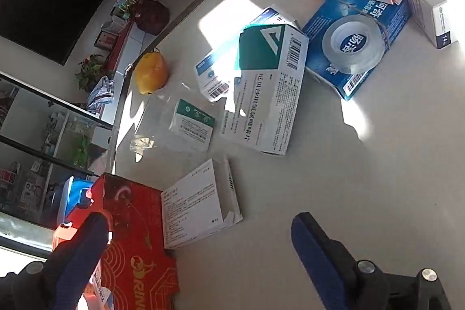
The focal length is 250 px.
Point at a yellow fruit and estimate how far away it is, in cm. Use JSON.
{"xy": [150, 72], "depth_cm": 39.6}
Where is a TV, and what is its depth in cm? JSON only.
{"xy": [46, 9], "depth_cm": 191.9}
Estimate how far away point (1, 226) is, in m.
0.845
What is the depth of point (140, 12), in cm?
228.1
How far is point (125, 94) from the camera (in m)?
0.592
